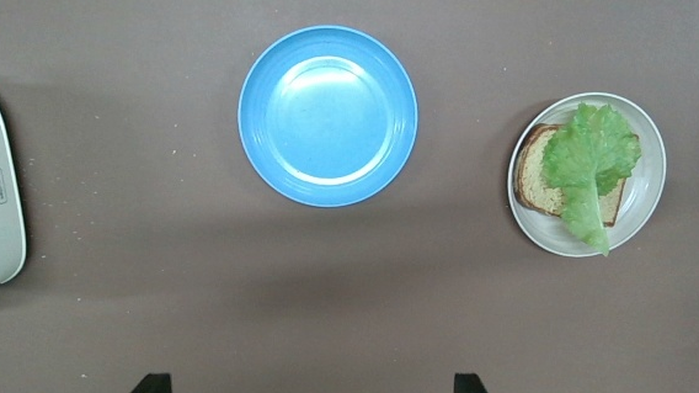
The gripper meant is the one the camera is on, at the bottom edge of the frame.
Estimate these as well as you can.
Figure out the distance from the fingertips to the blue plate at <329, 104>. approximately 417 millimeters
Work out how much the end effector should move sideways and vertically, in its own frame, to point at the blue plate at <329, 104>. left by 9 millimeters / up by 140 millimeters
